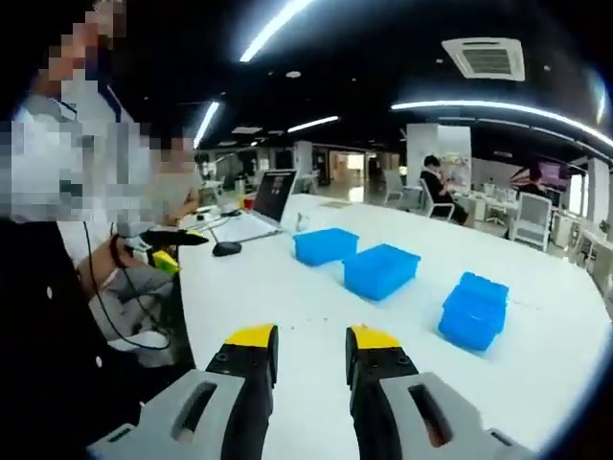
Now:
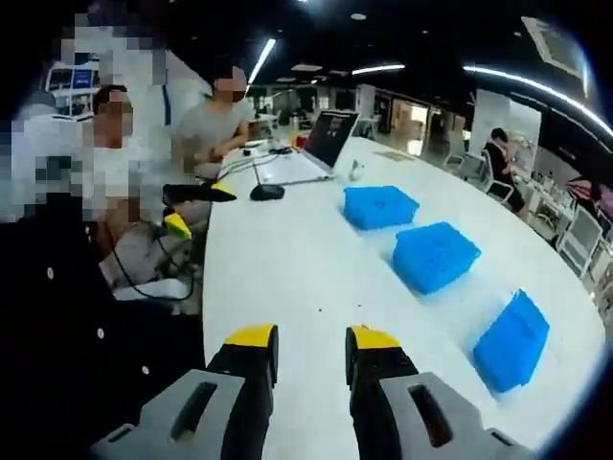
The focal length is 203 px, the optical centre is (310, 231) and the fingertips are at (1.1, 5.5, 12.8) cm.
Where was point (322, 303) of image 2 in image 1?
[292, 322]
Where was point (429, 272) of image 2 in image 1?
[377, 283]
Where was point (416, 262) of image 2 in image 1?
[363, 278]
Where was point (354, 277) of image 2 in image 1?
[315, 300]
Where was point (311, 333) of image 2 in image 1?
[290, 346]
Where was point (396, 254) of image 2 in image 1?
[345, 276]
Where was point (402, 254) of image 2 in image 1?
[350, 274]
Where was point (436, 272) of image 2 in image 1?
[383, 282]
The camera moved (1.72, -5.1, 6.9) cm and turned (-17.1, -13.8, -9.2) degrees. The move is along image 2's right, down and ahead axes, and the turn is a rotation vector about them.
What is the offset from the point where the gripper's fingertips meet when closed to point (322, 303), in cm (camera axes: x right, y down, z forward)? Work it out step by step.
Match in image 1: (292, 322)
Lens distortion: too large to triangulate
Depth ≈ 28.5 cm
Right of the camera ≈ 1.7 cm
Down from the camera ≈ 10.5 cm
Offset = (right, down, depth) − fingertips = (1.7, 10.5, 28.5) − (1.1, 5.5, 12.8) = (0.6, 5.0, 15.7) cm
Would the fingertips close on that exact spot? no
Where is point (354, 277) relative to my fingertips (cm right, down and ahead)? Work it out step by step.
Match in image 1: (315, 300)
Lens distortion: small
Without the rotation = (315, 300) rotated by (17.1, 13.8, 9.2) degrees = (357, 242)
Parallax in y = 242 − 277 = -35 px
Pixels from centre = 242 − 231 = 11 px
Depth = (focal length × move down − pixels from centre × move ahead) ÷ parallax = (203 × (-5.1) − 11 × 6.9) ÷ (-35) = (-1035.3 − 75.9) ÷ (-35) = -1111.2 ÷ (-35) = 31.7 cm
Right of the camera ≈ 7.1 cm
Down from the camera ≈ 7.3 cm
Offset = (right, down, depth) − fingertips = (7.1, 7.3, 31.7) − (1.1, 5.5, 12.8) = (6.0, 1.8, 18.9) cm
Would the fingertips close on that exact spot? no
